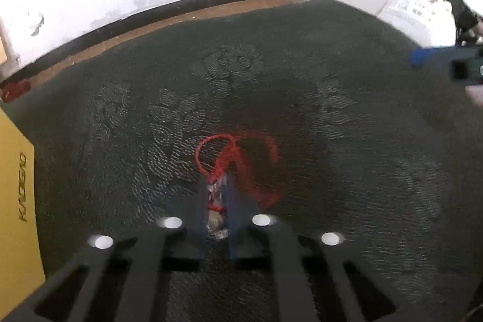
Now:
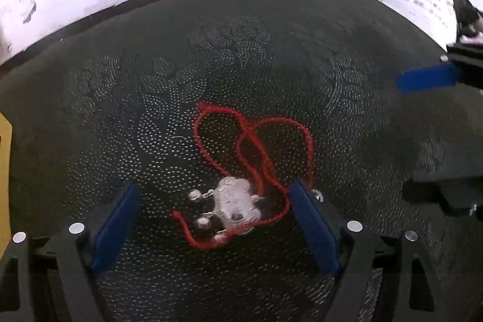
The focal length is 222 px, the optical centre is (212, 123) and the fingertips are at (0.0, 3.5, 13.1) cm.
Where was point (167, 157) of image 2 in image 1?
[172, 179]
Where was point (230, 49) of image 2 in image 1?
[227, 80]
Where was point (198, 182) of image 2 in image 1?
[198, 199]
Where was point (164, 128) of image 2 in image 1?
[169, 154]
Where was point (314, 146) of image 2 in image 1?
[296, 170]
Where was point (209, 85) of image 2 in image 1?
[207, 116]
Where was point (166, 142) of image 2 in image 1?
[171, 166]
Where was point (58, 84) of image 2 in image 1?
[74, 110]
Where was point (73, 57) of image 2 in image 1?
[86, 84]
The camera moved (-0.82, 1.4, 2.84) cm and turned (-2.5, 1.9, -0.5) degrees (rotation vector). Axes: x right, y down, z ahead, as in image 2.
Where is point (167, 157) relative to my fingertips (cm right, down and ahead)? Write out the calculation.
In image 1: (172, 179)
Lens distortion: too large to triangulate
Estimated depth ≈ 13.7 cm
Right of the camera = (x - centre x) * depth / focal length = (167 - 212) * 13.7 / 222 = -2.8 cm
Down from the camera = (y - centre y) * depth / focal length = (157 - 123) * 13.7 / 222 = 2.1 cm
From the fingertips = (right, down, depth) - fingertips = (-2.8, 2.1, 13.7) - (0.0, 3.5, 13.1) = (-2.8, -1.4, 0.6) cm
Is that point where the fingertips would close? maybe
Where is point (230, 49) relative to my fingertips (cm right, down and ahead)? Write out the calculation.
In image 1: (227, 80)
Lens distortion: too large to triangulate
Estimated depth ≈ 20.3 cm
Right of the camera ≈ 1.8 cm
Down from the camera ≈ -7.1 cm
From the fingertips = (right, down, depth) - fingertips = (1.8, -7.1, 20.3) - (0.0, 3.5, 13.1) = (1.8, -10.6, 7.2) cm
Is that point where the fingertips would close? no
